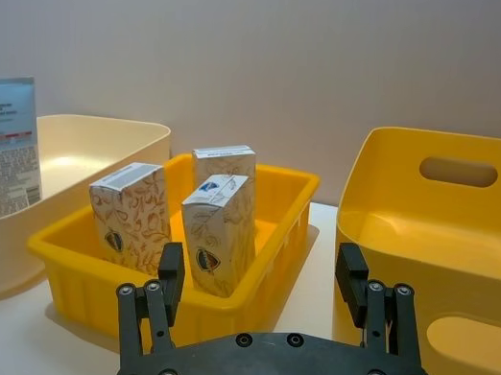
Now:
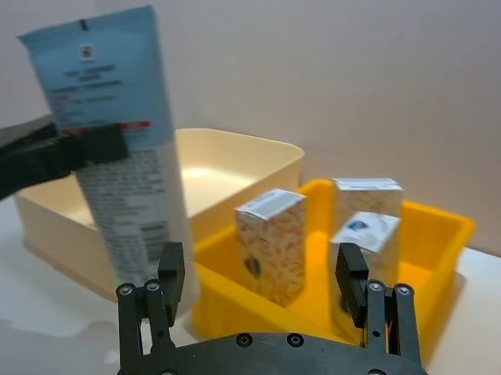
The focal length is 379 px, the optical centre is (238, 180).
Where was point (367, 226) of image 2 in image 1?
[217, 186]
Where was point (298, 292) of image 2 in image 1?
hidden
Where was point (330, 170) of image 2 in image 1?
[197, 143]
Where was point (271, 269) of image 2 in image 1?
[132, 241]
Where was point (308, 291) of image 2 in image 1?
hidden
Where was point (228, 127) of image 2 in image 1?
[93, 110]
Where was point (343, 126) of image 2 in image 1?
[205, 102]
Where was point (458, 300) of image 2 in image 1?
[311, 248]
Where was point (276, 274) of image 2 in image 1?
[139, 246]
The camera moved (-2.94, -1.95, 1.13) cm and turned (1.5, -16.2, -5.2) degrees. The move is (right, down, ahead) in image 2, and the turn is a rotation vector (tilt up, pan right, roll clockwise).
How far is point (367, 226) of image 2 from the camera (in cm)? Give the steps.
In image 1: (217, 186)
Lens distortion: small
Corrected for the turn = (217, 186) rotated by (-1.5, 16.2, 5.2) degrees = (325, 199)
Shift in x = 325 - 367 = -42 px
Pixels from centre = 325 - 238 = 87 px
Depth = (focal length * move right - pixels from centre * move ahead) / shift = (379 * (-2.94) - 87 * 1.13) / (-42) = (-1114.26 - 98.31) / (-42) = -1212.57 / (-42) = 28.9 cm
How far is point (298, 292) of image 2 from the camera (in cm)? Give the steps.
In image 1: hidden, so can't triangulate
Depth by eye ~ 36.4 cm
